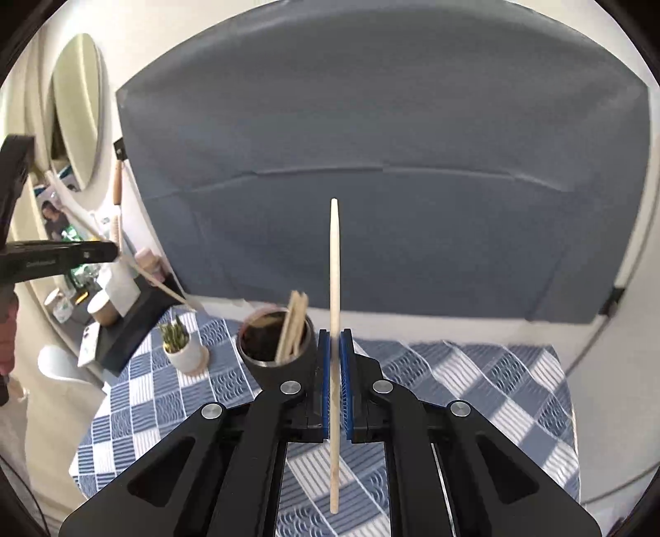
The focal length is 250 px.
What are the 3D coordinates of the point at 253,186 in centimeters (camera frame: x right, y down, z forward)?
(-13.2, -15.3, 41.2)

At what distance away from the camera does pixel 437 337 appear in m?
0.510

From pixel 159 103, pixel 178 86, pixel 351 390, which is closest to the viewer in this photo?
pixel 351 390

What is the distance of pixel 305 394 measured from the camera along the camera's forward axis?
76 mm

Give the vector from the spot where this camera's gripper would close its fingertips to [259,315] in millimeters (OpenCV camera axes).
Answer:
(-102, 22, 226)

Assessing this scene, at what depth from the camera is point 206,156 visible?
39.3cm

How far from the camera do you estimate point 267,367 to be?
0.284 metres

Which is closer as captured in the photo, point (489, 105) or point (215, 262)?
point (489, 105)

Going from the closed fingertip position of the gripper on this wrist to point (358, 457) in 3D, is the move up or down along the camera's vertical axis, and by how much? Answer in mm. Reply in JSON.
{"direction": "down", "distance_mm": 237}

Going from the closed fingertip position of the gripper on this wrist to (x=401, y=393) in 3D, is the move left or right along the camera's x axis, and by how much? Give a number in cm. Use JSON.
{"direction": "right", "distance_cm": 2.2}

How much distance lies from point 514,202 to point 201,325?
69.7cm

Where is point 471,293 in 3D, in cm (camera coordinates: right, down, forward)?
(27.8, 3.7, 43.8)

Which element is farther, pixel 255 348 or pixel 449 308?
pixel 449 308

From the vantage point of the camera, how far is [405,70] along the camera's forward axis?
0.246 m

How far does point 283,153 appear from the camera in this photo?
1.197ft

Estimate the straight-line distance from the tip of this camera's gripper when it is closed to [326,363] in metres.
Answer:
0.036

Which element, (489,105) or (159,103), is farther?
(159,103)

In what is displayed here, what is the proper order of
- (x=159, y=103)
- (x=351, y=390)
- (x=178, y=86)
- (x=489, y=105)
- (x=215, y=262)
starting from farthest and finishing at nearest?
(x=215, y=262) → (x=159, y=103) → (x=178, y=86) → (x=489, y=105) → (x=351, y=390)

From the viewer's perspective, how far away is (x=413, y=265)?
0.434 meters

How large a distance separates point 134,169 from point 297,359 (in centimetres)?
59.1

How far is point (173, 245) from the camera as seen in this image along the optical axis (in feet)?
1.863

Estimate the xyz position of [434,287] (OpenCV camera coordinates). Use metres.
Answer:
(0.200, 0.024, 0.452)

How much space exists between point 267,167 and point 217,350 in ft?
1.267

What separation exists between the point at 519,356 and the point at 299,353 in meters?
0.425

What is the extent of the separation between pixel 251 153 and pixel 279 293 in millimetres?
309

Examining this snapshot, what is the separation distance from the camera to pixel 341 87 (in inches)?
11.16

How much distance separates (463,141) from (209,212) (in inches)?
18.78
